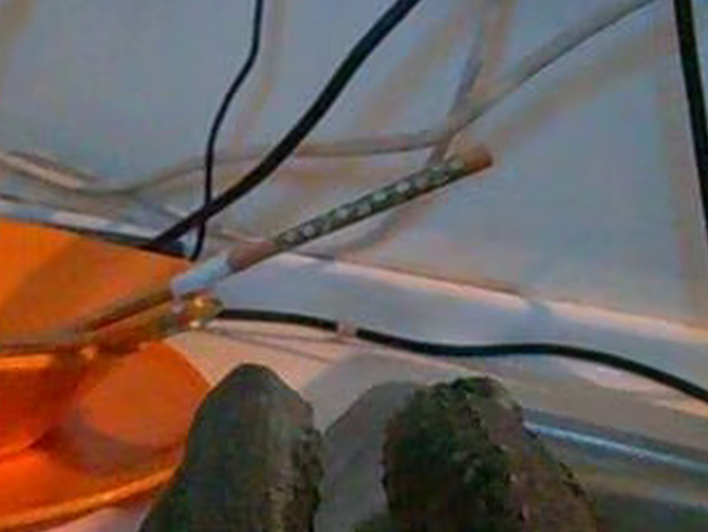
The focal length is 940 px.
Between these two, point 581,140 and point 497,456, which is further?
point 581,140

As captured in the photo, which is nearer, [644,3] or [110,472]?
[110,472]

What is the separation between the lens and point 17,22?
1.801ft

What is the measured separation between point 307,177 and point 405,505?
0.413 metres

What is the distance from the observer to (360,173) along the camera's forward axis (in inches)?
19.09

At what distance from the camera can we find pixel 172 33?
510 mm

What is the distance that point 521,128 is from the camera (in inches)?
17.81

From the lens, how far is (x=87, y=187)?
0.545 metres

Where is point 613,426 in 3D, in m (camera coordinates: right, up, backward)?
(0.118, -0.074, -0.429)

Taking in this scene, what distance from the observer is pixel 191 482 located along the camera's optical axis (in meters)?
0.079

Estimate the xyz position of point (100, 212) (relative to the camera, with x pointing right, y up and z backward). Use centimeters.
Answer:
(-15.0, 3.1, -54.6)

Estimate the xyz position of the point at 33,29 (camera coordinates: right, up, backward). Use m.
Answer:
(-0.188, 0.137, -0.546)

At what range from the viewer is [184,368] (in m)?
0.393

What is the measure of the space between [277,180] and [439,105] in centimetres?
9.6

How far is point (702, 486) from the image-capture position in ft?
1.264

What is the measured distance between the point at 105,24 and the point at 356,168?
6.64 inches

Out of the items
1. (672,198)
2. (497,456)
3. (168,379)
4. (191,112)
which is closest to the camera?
(497,456)

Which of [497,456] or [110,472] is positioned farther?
[110,472]

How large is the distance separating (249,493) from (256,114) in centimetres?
43.3

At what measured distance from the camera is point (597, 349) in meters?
0.471

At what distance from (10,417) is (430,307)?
0.253 meters

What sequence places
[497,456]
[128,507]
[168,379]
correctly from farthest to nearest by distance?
[168,379] → [128,507] → [497,456]

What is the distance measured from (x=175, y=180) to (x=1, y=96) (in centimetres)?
13.2
